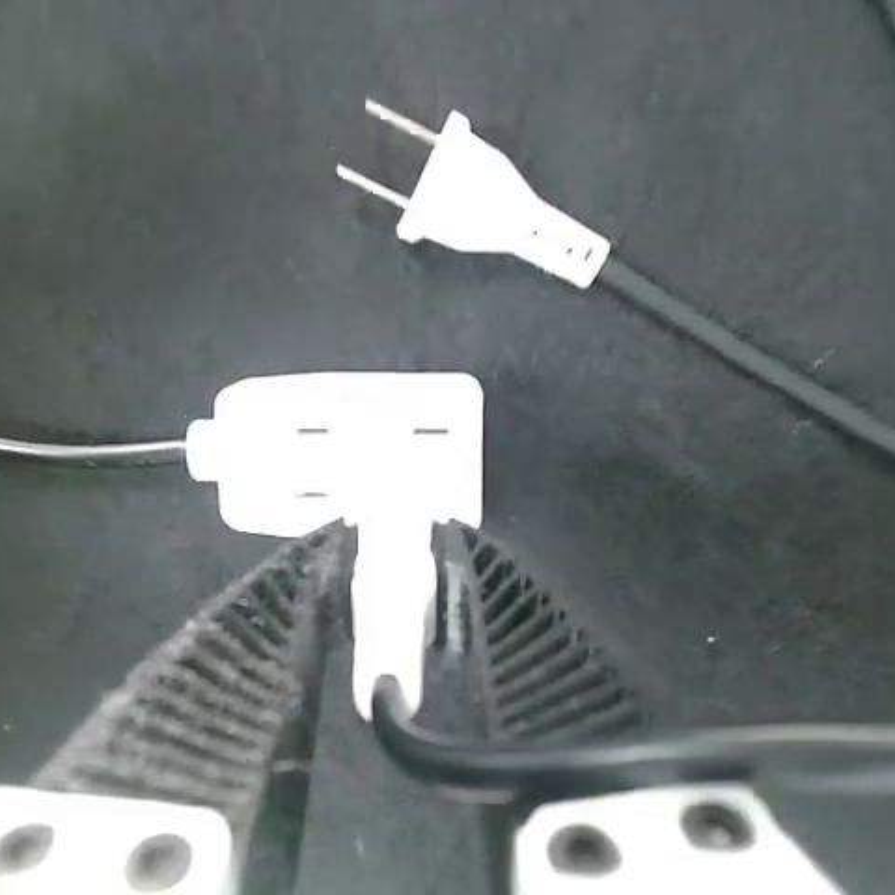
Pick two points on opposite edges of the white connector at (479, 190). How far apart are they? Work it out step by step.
True size ≈ 2.0 cm
Opposite edges: (435, 241), (508, 159)
Apparent size = √((508 - 435)² + (241 - 159)²) = 110 px
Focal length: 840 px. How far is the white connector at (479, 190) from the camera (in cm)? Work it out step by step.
Depth = focal length × true size / apparent size = 840 × 2.0 / 110 = 15.3 cm
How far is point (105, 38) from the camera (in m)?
0.167
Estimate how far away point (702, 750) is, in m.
0.081
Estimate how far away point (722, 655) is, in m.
0.173
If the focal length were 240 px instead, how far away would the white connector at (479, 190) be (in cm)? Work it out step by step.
Depth = focal length × true size / apparent size = 240 × 2.0 / 110 = 4.4 cm
